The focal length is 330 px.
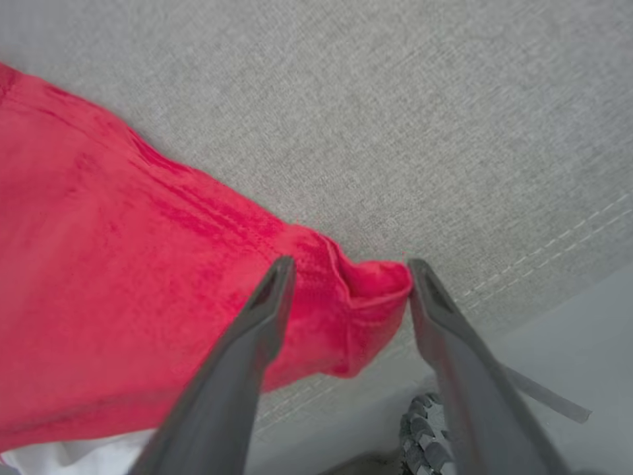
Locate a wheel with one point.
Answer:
(428, 421)

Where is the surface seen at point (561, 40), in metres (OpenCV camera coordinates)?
(0.108, -0.087, 0.132)

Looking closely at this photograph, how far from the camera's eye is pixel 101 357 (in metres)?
0.175

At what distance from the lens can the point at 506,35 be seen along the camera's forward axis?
0.137 meters

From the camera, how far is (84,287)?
180mm

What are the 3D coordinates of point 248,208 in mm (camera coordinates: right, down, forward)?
(-34, -15, 163)

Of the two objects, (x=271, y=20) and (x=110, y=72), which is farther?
(x=110, y=72)

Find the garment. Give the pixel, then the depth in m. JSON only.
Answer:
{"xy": [81, 251], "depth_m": 0.181}

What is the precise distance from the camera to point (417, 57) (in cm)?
14.7

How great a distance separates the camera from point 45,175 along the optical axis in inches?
7.26

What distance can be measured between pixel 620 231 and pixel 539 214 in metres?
0.036

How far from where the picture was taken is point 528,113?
13.9 cm

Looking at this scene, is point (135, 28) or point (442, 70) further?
point (135, 28)

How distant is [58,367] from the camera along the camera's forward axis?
0.178 meters

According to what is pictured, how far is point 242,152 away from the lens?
17.2 centimetres

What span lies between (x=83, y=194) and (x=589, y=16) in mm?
263

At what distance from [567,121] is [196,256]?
0.616ft

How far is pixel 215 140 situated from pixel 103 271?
93 millimetres

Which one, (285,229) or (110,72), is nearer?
(285,229)
